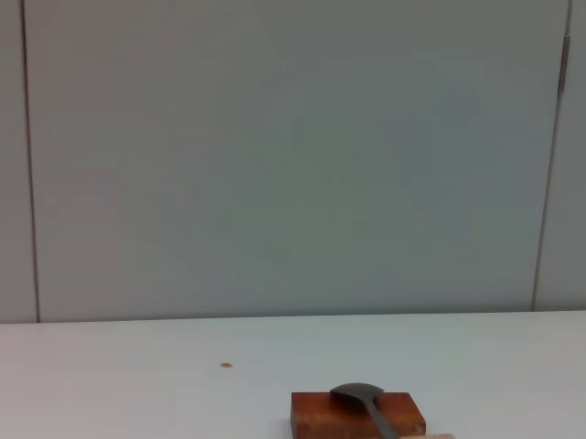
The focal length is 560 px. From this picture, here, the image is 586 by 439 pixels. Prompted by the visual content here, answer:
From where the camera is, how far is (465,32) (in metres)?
0.425

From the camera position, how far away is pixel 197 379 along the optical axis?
1.100 feet

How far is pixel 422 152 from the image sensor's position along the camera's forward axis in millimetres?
440

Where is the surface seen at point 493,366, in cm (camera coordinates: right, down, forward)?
(13.5, 9.5, 36.8)

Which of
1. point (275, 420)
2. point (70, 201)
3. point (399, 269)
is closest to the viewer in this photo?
point (275, 420)

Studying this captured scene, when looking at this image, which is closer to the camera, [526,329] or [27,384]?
[27,384]

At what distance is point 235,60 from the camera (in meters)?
0.401

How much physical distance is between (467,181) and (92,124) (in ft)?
0.950

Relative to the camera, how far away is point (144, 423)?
28.6cm

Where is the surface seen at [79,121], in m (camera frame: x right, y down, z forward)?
(-0.145, -0.071, 0.393)

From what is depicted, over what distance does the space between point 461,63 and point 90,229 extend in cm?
30.5

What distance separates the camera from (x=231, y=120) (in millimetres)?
410

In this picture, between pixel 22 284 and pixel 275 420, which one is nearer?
pixel 275 420

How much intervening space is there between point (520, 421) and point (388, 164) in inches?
8.26

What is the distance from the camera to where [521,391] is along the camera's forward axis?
1.095 feet

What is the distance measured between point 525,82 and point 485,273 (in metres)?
0.156

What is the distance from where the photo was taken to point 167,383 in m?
0.329

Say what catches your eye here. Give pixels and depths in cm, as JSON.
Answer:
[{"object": "reddish-brown block", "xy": [320, 416], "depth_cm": 26.1}, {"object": "spoon", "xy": [361, 390], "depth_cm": 27.5}]
